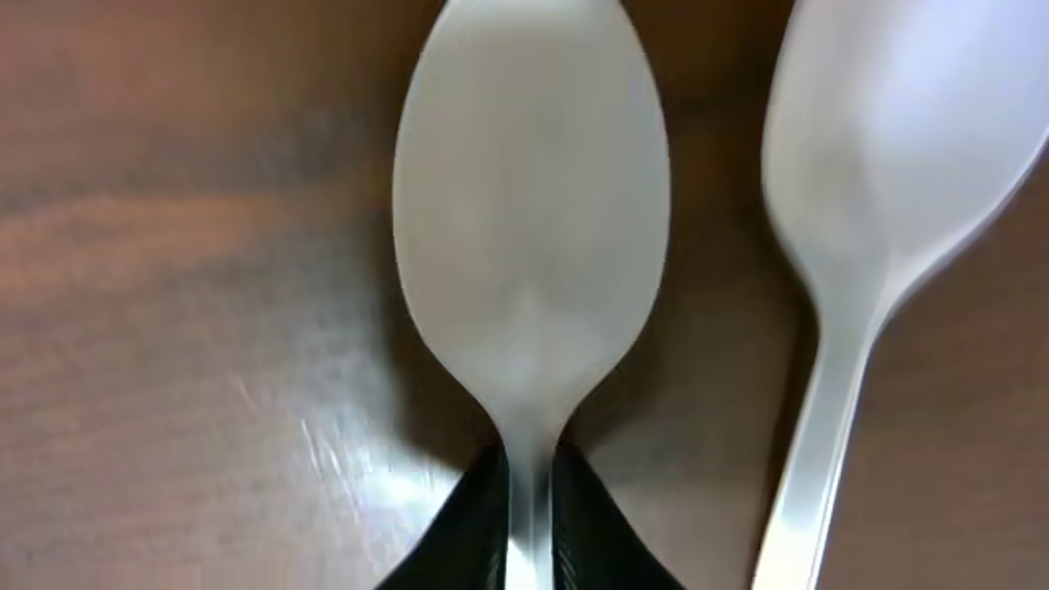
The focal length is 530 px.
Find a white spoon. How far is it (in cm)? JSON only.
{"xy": [533, 164], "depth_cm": 7.6}
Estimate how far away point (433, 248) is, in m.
0.080
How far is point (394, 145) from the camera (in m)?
0.080
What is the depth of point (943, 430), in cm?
9.3
